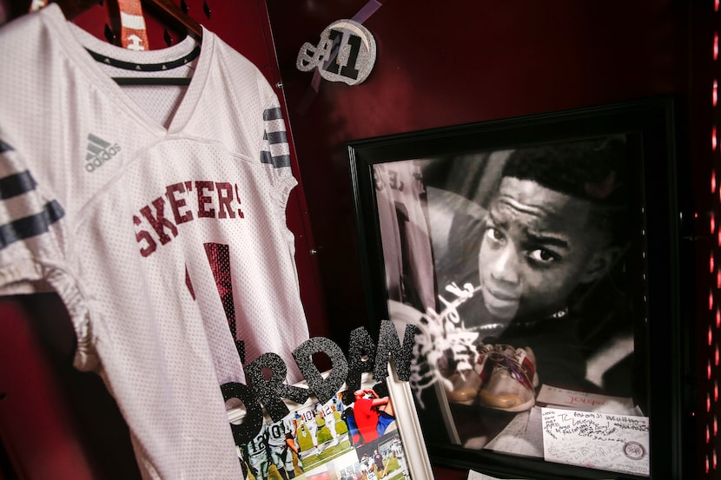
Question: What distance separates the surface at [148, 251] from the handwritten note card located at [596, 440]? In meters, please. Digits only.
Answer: 0.64

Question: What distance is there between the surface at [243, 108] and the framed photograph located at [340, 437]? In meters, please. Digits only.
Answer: 0.45

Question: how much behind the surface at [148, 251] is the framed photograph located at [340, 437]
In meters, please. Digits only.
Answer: 0.12

